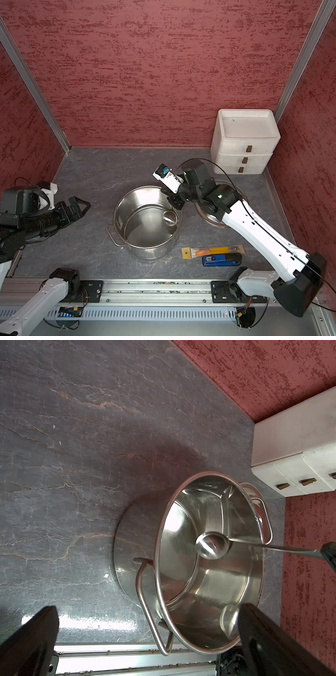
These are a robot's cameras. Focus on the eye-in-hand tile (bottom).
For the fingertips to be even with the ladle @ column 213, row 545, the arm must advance 0.295 m.
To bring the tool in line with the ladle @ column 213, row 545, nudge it right.
